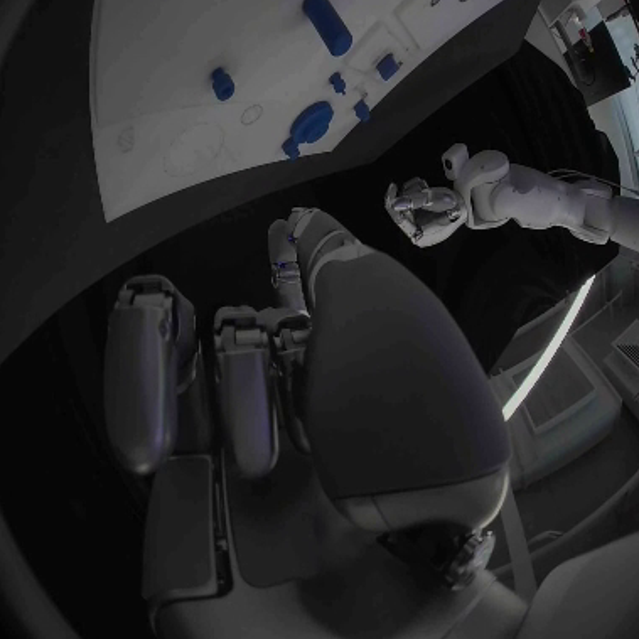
For this image, determine the depth of point column 177, row 204. [inches] Number only. Answer: 9.3
Please report the distance between the lens and point column 493, row 260. [inches] Number only. Answer: 35.7
How far does point column 531, row 316 lie from the point of view of this shot? [inches] Number only. Answer: 38.2
From where this photo was taken, how far away is point column 290, row 108? [inches] Number only. Answer: 8.2
Let me know the depth of point column 368, row 88. [inches] Number only. Answer: 9.8
